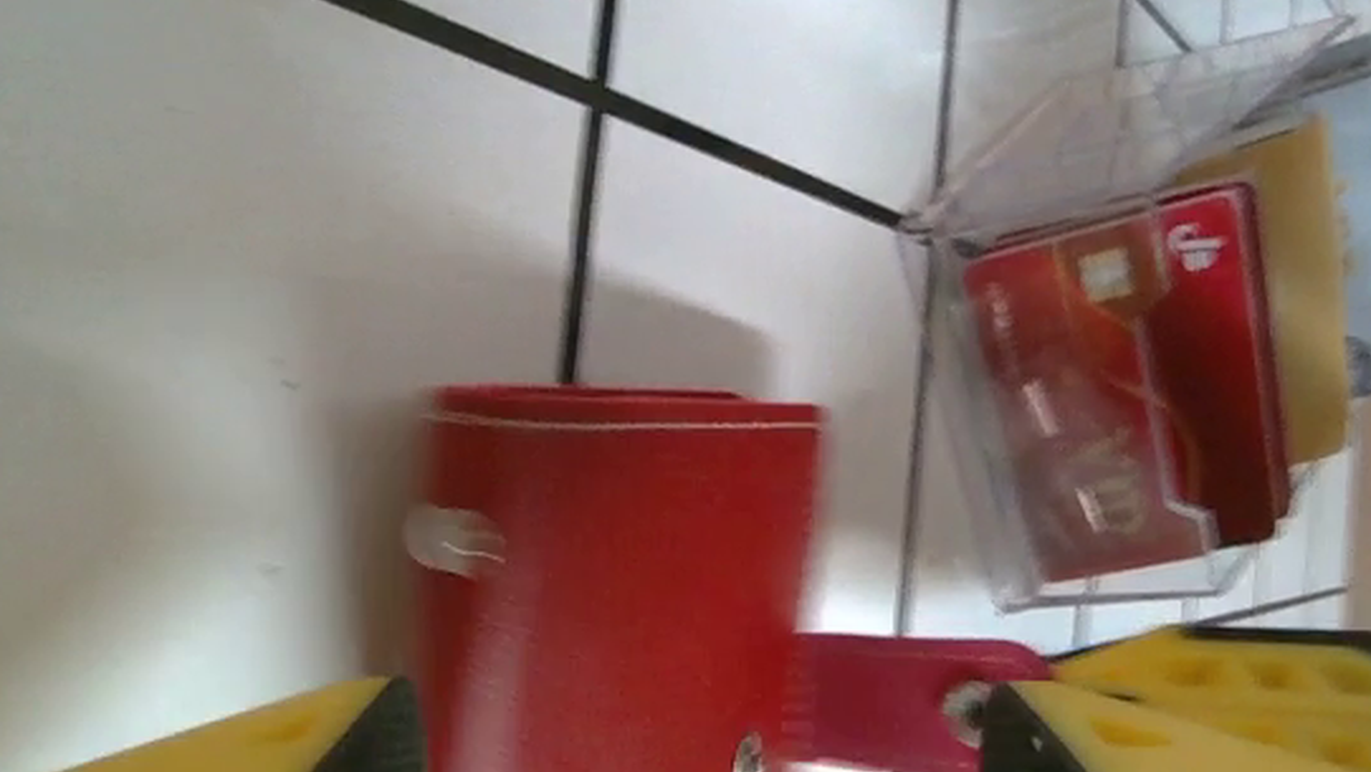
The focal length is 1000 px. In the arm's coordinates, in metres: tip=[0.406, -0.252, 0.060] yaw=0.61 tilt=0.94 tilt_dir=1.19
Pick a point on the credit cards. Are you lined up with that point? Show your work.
Credit cards: pixel (1147, 360)
Going straight down, the gripper lands at: (511, 666)
Error right in the image ≈ 0.152 m
Error up in the image ≈ 0.034 m
Image right, in the arm's axes = (cos(yaw), sin(yaw)) = (cos(0.61), sin(0.61)) = (0.820, 0.573)
Image up, in the arm's axes = (-sin(yaw), cos(yaw)) = (-0.573, 0.820)
Move = error right · image right + error up · image up = 0.152 · (0.820, 0.573) + 0.034 · (-0.573, 0.820) = (0.105, 0.115) m
New position = tip + move = (0.406, -0.252) + (0.105, 0.115) = (0.511, -0.137) m
Distance to move = √(0.105² + 0.115²) = 0.156 m
Lined up (within 0.02 m)? 0.156 ≥ 0.02, so no
